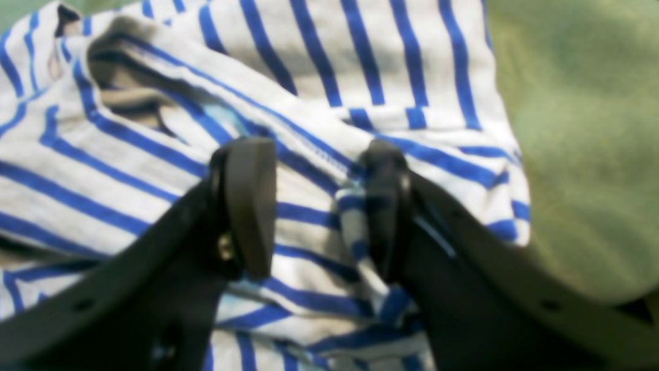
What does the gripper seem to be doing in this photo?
It seems to be handling or picking up a piece of cloth.

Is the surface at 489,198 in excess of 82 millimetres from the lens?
Yes.

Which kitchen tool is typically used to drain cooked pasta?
A colander

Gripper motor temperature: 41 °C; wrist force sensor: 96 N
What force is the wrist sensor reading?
The wrist force sensor reads 96 N.

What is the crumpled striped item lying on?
It is lying on a greenish surface.

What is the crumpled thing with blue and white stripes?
It is a piece of striped fabric, possibly a garment.

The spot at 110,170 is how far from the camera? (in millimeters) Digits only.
116

